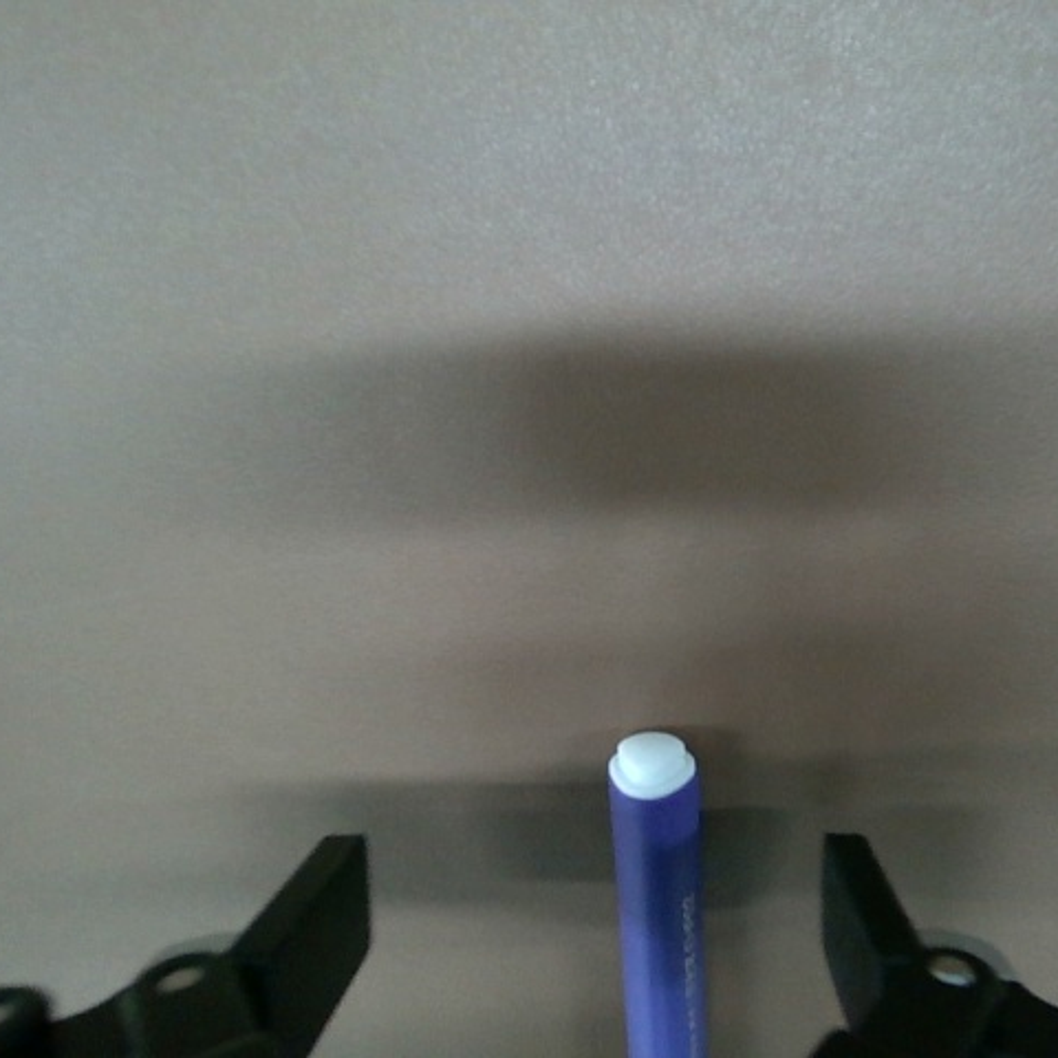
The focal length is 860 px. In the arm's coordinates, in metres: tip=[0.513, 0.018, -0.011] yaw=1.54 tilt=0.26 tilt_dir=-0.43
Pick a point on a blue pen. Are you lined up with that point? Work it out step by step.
Blue pen: at (657, 904)
Going straight down, the gripper lands at: (594, 861)
Gap right in the image ≈ 0.013 m
Gap up in the image ≈ 0.003 m
Image right, in the arm's axes = (cos(yaw), sin(yaw)) = (cos(1.54), sin(1.54)) = (0.031, 1.000)
Image up, in the arm's axes = (-sin(yaw), cos(yaw)) = (-1.000, 0.031)
Move = gap right * image right + gap up * image up = 0.013 * (0.031, 1.000) + 0.003 * (-1.000, 0.031) = (-0.003, 0.013) m
Goal = tip + move = (0.513, 0.018) + (-0.003, 0.013) = (0.510, 0.031) m
Length of the move = sqrt((-0.003)^2 + 0.013^2) = 0.013 m
Lined up (within 0.02 m)? 0.013 < 0.02, so yes
